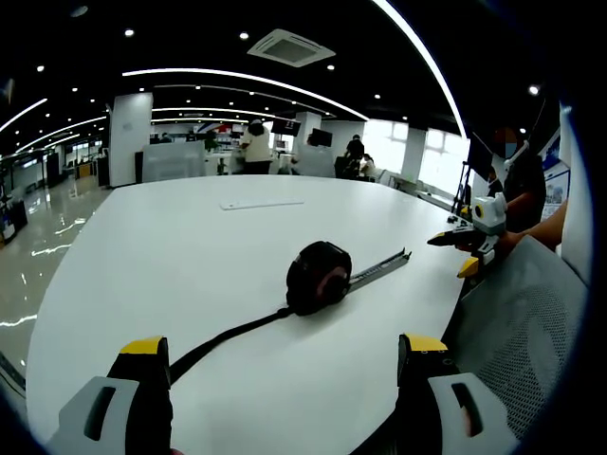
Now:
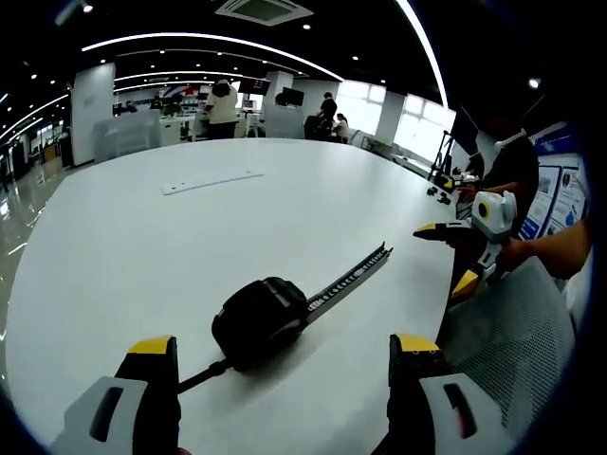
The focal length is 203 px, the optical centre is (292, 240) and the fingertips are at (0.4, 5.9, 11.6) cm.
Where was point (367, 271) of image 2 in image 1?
[391, 266]
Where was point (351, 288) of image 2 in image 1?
[379, 275]
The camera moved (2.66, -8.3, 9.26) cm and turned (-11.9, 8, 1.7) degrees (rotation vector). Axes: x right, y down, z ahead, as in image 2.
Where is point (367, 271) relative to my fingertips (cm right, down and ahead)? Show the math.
Match in image 1: (391, 266)
Lens distortion: small
Without the rotation = (391, 266) rotated by (11.9, -8, -1.7) degrees = (358, 221)
Parallax in y = 221 − 271 = -50 px
Pixels from centre = 221 − 240 = -19 px
Depth = (focal length × move down − pixels from centre × move ahead) / parallax = (203 × (-8.3) − (-19) × 9.26) / (-50) = (-1684.9 − (-175.94)) / (-50) = -1508.96 / (-50) = 30.2 cm
Right of the camera ≈ 11.9 cm
Down from the camera ≈ 4.9 cm
From the fingertips = (right, down, depth) − fingertips = (11.9, 4.9, 30.2) − (0.4, 5.9, 11.6) = (11.5, -1.0, 18.6) cm
Between the fingers? no
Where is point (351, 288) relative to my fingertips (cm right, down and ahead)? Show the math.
Match in image 1: (379, 275)
Lens distortion: small
Without the rotation = (379, 275) rotated by (11.9, -8, -1.7) degrees = (347, 230)
Parallax in y = 230 − 288 = -58 px
Pixels from centre = 230 − 240 = -10 px
Depth = (focal length × move down − pixels from centre × move ahead) / parallax = (203 × (-8.3) − (-10) × 9.26) / (-58) = (-1684.9 − (-92.6)) / (-58) = -1592.3 / (-58) = 27.5 cm
Right of the camera ≈ 8.4 cm
Down from the camera ≈ 6.9 cm
From the fingertips = (right, down, depth) − fingertips = (8.4, 6.9, 27.5) − (0.4, 5.9, 11.6) = (8.0, 1.0, 15.9) cm
Between the fingers? no
